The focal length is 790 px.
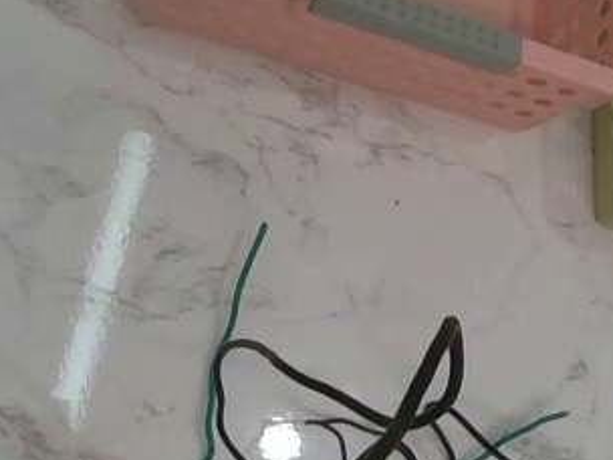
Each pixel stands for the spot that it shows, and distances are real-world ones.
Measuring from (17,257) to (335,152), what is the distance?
0.14 meters

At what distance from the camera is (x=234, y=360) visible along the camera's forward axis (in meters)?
0.31

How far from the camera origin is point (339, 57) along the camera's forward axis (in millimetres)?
328

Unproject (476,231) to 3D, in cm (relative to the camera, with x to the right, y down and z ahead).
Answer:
(7.9, 0.1, 36.2)

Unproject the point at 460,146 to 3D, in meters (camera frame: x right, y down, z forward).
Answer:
(0.073, -0.039, 0.370)

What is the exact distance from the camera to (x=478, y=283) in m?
0.36

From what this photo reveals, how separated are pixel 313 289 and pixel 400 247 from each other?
46mm

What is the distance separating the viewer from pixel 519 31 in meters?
0.39

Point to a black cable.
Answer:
(418, 392)

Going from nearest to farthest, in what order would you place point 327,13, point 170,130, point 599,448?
1. point 327,13
2. point 170,130
3. point 599,448

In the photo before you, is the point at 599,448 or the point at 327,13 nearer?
the point at 327,13

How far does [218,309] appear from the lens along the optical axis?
1.035ft

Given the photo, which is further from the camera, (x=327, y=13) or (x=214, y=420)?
(x=214, y=420)

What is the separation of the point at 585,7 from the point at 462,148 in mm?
85

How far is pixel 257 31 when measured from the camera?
319mm

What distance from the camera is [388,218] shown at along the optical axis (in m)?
0.35

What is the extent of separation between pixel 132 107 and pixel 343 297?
116 millimetres

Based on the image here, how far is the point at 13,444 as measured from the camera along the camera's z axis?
0.920 feet
